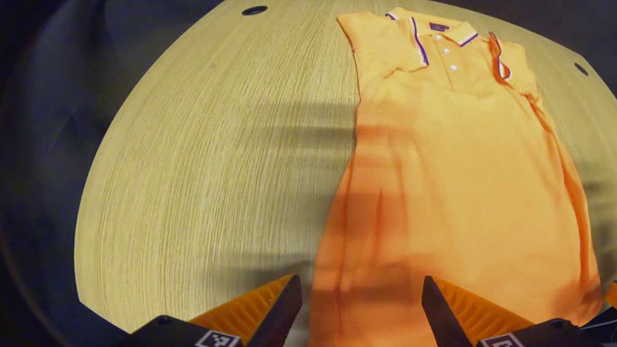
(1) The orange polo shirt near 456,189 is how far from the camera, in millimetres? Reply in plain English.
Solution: The range from the camera to the orange polo shirt near 456,189 is 199 mm.
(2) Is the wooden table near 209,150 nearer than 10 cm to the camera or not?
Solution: no
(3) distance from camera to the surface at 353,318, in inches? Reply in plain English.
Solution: The surface at 353,318 lies at roughly 6.4 in from the camera.
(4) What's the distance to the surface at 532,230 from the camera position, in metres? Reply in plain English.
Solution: The distance from the camera to the surface at 532,230 is 0.165 m.
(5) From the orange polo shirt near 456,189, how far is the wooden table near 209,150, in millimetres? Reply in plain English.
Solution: Straight-line distance, the orange polo shirt near 456,189 to the wooden table near 209,150: 255 mm.
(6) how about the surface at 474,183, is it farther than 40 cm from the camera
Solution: no
